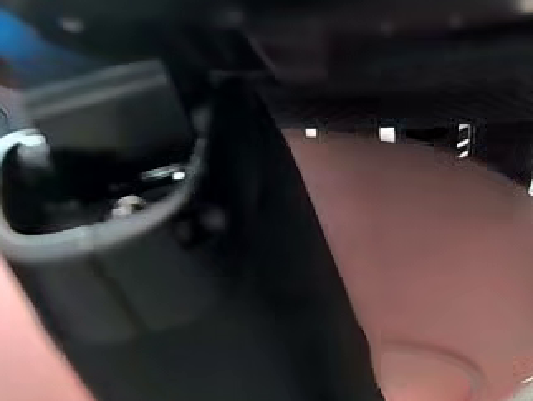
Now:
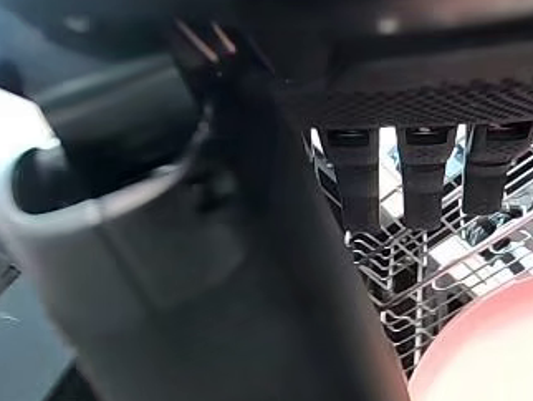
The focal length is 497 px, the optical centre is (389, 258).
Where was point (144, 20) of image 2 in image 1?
on the gripper
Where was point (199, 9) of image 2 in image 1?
on the gripper
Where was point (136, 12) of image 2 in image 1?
on the gripper
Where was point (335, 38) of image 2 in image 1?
on the gripper
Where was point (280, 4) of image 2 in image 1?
on the gripper
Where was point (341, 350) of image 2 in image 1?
on the gripper
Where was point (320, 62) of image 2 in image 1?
on the gripper
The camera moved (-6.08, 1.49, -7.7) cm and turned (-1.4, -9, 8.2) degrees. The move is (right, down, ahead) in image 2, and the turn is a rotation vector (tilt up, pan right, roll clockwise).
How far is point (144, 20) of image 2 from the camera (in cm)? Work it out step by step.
In image 1: it moves with the camera, so can't triangulate
Depth by eye ≈ 4.4 cm
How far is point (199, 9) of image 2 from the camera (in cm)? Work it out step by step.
In image 1: it moves with the camera, so can't triangulate
Depth by eye ≈ 4.4 cm
